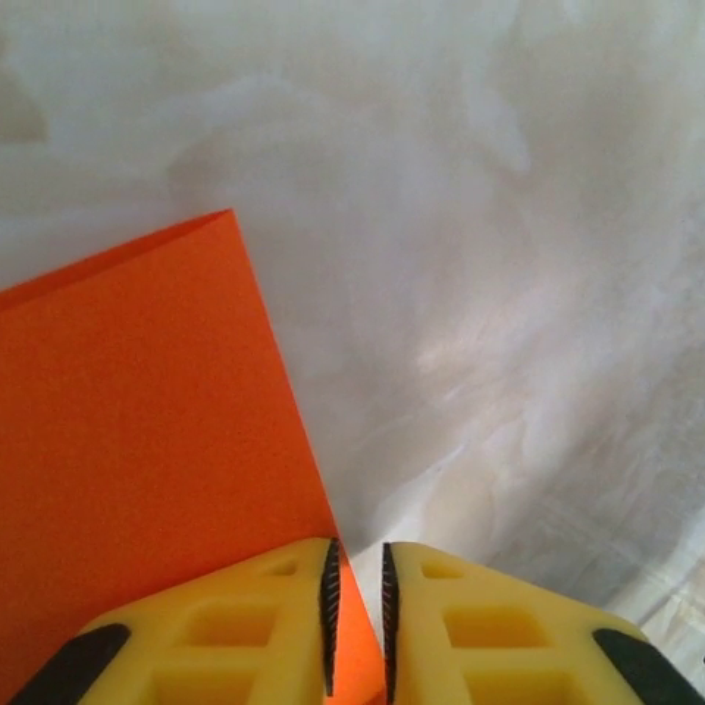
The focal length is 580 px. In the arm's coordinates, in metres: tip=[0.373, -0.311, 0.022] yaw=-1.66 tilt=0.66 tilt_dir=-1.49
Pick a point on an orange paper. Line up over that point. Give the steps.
Orange paper: pixel (105, 447)
Spot straight below the gripper: (347, 555)
Error right in the image: about -0.035 m
Error up in the image: about 0.033 m
Image right, in the arm's axes = (cos(yaw), sin(yaw)) = (cos(-1.66), sin(-1.66)) = (-0.089, -0.996)
Image up, in the arm's axes = (-sin(yaw), cos(yaw)) = (0.996, -0.089)
Move = error right * image right + error up * image up = -0.035 * (-0.089, -0.996) + 0.033 * (0.996, -0.089) = (0.036, 0.032) m
New position = tip + move = (0.373, -0.311) + (0.036, 0.032) = (0.409, -0.279) m
Length of the move = sqrt(0.036^2 + 0.032^2) = 0.048 m
Lined up before moving (within 0.02 m)? 0.048 >= 0.02, so no
